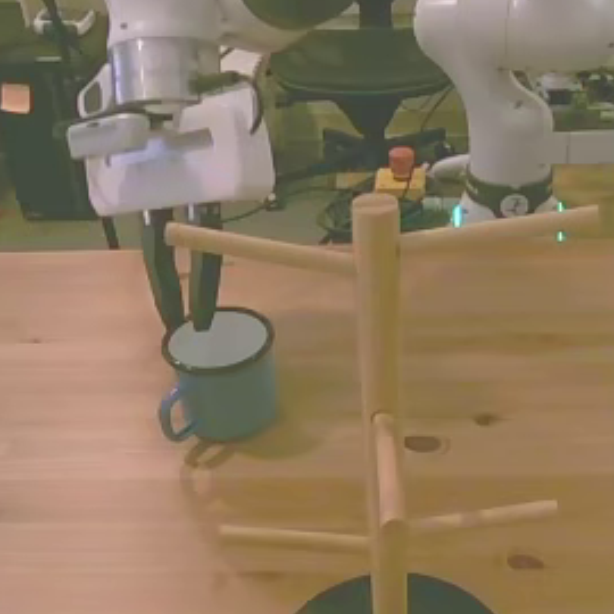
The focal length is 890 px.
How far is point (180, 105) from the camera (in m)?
0.676
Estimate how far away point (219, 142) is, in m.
0.652
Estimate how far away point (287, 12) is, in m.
0.644
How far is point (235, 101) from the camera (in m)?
0.649
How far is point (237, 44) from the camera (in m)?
0.753
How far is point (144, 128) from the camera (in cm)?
70.7
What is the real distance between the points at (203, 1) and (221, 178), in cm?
14.9
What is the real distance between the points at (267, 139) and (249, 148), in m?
0.021
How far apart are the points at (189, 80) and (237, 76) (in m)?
0.047
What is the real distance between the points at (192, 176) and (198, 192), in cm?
1.4
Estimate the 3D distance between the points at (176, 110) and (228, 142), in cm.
6.5
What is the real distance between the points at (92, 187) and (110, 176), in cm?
2.8
